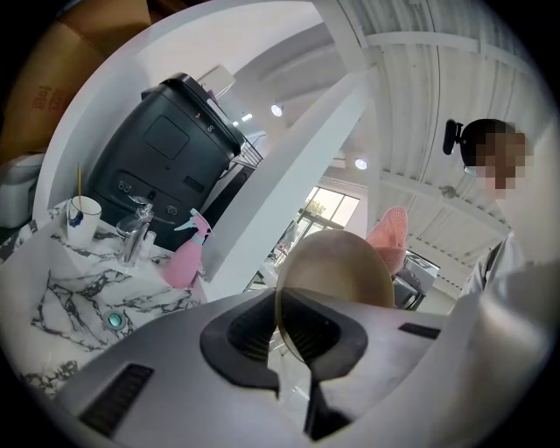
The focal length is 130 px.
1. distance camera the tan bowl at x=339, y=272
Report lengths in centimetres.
14
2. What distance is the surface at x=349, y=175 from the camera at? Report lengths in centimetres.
470
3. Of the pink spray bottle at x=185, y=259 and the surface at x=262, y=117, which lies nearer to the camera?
pink spray bottle at x=185, y=259
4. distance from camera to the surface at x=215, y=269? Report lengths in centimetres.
48
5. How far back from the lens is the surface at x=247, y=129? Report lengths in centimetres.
450
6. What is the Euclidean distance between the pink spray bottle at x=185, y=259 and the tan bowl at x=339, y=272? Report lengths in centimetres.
34
